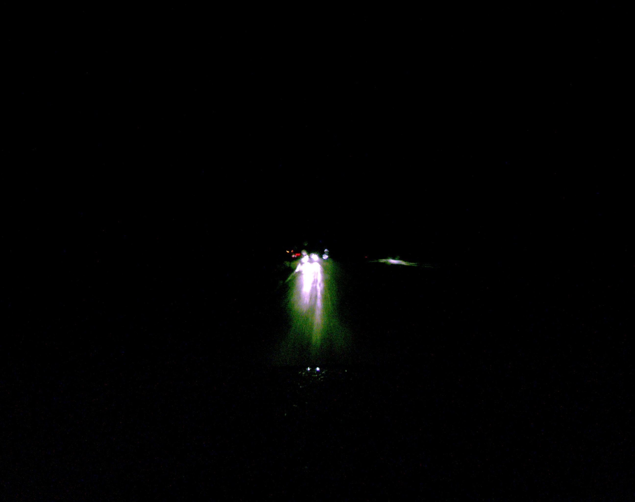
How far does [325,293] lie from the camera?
907 cm

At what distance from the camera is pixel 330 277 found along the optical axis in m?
13.8

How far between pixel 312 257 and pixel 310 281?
78.6 feet

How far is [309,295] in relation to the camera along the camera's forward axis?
8532mm

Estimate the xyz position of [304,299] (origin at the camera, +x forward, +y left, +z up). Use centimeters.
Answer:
(798, 52, -163)

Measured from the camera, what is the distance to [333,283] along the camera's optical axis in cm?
1165

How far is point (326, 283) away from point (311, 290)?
1661 millimetres

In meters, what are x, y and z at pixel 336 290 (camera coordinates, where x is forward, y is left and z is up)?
(9.60, -0.76, -1.58)

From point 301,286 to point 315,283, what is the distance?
82cm

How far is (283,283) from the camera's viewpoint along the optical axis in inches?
439

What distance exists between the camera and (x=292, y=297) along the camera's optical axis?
823cm

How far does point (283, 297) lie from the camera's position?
8273 millimetres

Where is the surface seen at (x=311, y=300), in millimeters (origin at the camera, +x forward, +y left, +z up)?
(7688, 249, -1621)

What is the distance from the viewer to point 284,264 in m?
22.8

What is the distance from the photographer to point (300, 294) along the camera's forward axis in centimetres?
876
